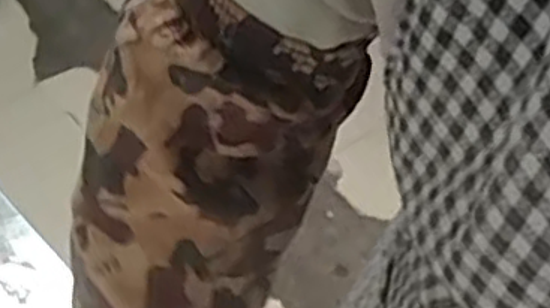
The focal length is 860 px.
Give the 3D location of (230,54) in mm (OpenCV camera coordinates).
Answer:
(-19, -41, 362)

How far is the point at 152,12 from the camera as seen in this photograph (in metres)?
0.37

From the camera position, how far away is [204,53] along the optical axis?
35.9 cm

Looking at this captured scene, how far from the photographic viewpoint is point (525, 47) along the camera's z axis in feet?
0.79

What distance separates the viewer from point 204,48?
0.36 m

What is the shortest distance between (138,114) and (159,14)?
0.04 m

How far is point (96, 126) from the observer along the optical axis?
0.41 metres

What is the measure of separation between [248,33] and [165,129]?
5.4 centimetres

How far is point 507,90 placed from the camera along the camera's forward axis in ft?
0.82

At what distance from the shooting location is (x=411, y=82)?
0.29 m

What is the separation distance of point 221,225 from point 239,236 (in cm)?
1.5

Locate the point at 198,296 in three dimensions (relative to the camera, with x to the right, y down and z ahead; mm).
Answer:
(-39, 72, 429)

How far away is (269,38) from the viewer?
351mm

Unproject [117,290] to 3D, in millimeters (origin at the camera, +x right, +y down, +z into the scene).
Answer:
(-79, 69, 424)

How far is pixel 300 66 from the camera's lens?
0.36 m

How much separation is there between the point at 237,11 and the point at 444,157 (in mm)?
112
